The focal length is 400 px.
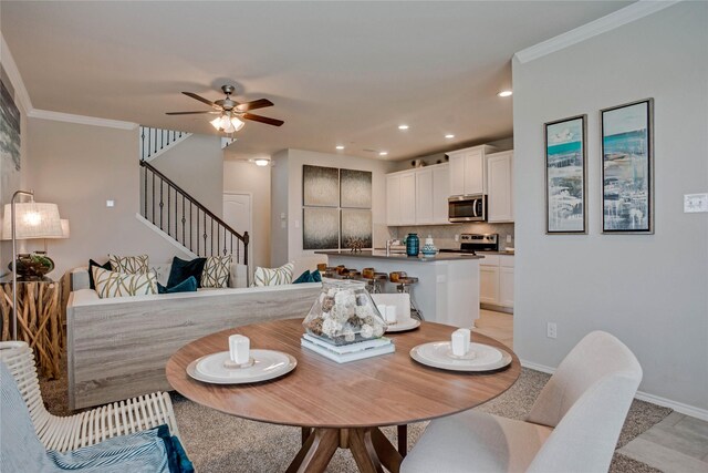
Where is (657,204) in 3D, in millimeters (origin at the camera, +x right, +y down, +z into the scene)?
(1974, -209, 2578)

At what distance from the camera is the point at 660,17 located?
8.43 ft

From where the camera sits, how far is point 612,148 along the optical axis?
2.78m

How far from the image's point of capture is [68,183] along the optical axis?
5086 mm

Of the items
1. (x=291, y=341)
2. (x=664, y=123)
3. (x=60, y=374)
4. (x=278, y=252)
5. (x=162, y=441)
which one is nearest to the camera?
(x=162, y=441)

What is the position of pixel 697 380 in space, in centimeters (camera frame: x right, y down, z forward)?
(210, 88, 243)

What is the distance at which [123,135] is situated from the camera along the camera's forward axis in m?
5.45

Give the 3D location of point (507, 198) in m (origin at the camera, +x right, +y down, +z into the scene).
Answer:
(2.30, -0.56, 5.95)

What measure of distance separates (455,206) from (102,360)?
18.1 feet

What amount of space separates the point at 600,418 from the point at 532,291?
8.30 ft

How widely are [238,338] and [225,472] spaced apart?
1.01 metres

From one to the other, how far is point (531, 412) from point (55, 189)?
579cm

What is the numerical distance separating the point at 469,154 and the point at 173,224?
4994 millimetres

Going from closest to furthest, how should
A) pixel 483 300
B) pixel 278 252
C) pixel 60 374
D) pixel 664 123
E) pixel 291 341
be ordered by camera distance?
1. pixel 291 341
2. pixel 664 123
3. pixel 60 374
4. pixel 483 300
5. pixel 278 252

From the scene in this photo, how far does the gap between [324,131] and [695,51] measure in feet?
14.0

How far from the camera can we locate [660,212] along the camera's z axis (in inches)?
101

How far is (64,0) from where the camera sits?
2568 millimetres

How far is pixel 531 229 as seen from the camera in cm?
331

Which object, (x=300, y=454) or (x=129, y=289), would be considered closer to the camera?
(x=300, y=454)

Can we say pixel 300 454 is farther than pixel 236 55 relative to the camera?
No

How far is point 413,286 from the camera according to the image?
189 inches

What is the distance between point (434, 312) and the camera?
4516 millimetres

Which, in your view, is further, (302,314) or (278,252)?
(278,252)
